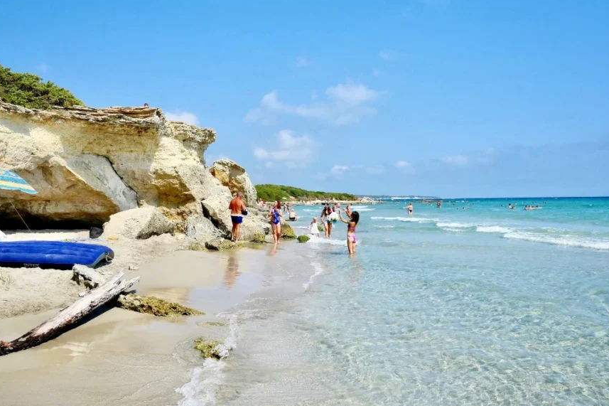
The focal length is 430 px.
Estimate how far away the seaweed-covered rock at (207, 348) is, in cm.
502.7
